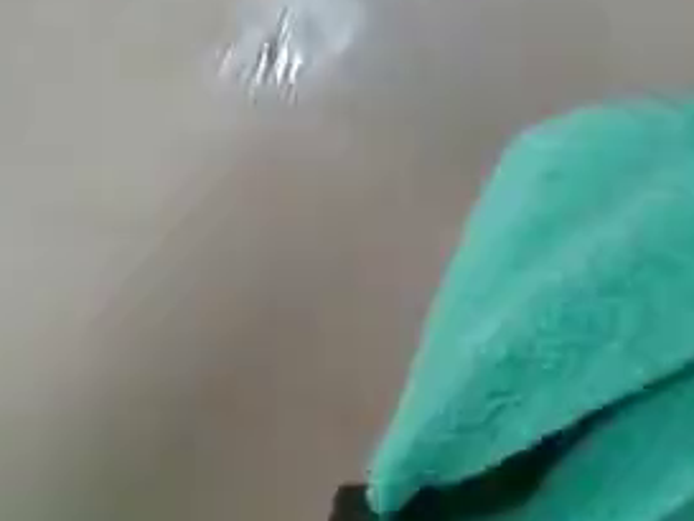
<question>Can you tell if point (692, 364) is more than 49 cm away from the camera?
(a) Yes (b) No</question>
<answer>(b)</answer>
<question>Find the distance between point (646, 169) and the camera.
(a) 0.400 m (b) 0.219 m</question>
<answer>(b)</answer>
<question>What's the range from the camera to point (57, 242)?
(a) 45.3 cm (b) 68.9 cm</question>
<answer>(a)</answer>
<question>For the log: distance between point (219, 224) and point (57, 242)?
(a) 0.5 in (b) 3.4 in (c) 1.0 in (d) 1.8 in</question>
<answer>(b)</answer>
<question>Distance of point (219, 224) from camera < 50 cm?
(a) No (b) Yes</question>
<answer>(b)</answer>
